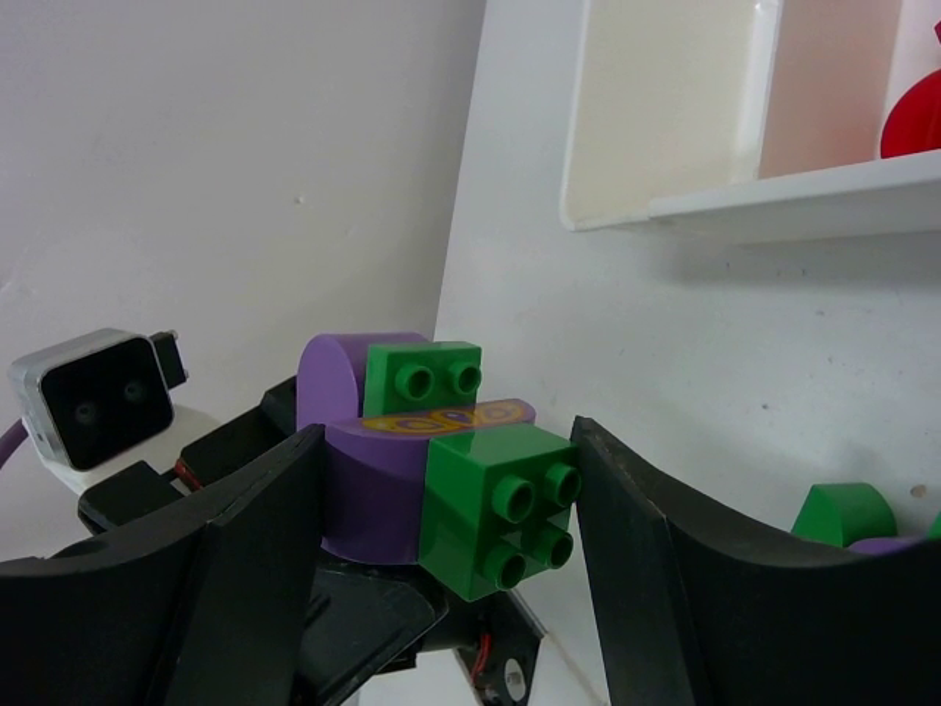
How about the green lego located at (502, 484), does it exceed 5.9 cm across? No
how far away is the purple lego located at (374, 486) from the camera in this shot
Answer in centimeters. Round it. 13 cm
